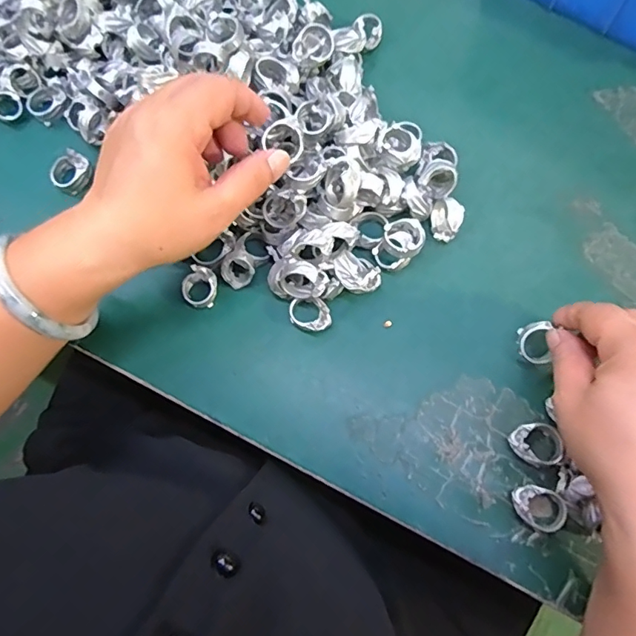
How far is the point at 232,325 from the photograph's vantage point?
0.326 m

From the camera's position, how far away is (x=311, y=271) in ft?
0.981

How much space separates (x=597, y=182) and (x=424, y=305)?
0.157 m

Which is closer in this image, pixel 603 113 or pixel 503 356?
pixel 503 356

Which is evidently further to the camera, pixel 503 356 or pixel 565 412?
pixel 503 356

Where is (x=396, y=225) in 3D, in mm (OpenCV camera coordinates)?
(54, -63, 325)

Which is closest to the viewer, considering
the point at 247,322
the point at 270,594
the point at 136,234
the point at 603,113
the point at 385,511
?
the point at 270,594

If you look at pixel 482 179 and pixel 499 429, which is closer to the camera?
pixel 499 429

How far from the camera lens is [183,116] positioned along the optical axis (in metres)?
0.232

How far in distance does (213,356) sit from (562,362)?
217mm

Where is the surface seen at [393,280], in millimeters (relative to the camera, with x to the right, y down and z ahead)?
(53, -26, 331)

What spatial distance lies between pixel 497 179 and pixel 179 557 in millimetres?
318

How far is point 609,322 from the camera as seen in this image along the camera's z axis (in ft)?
0.800

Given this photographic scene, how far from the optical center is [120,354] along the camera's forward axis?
323 mm

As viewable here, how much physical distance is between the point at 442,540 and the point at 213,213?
0.233 metres

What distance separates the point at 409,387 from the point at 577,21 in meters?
0.330

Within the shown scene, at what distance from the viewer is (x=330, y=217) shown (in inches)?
12.49

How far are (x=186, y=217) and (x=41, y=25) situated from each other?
248 millimetres

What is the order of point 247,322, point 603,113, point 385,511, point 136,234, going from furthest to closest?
point 603,113 → point 247,322 → point 385,511 → point 136,234

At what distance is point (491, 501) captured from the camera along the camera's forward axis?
0.291 meters

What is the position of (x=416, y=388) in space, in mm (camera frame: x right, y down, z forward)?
(64, 46, 311)

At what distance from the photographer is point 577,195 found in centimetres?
34.0

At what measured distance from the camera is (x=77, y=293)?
24.8cm
